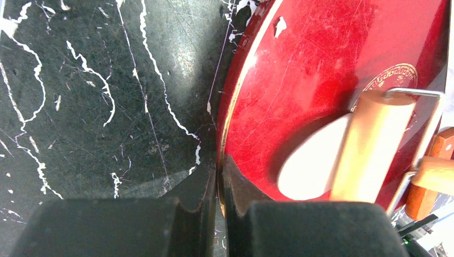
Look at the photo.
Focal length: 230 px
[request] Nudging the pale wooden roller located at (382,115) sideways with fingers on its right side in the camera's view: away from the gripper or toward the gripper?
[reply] Toward the gripper
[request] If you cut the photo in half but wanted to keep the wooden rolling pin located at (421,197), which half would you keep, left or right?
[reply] Right
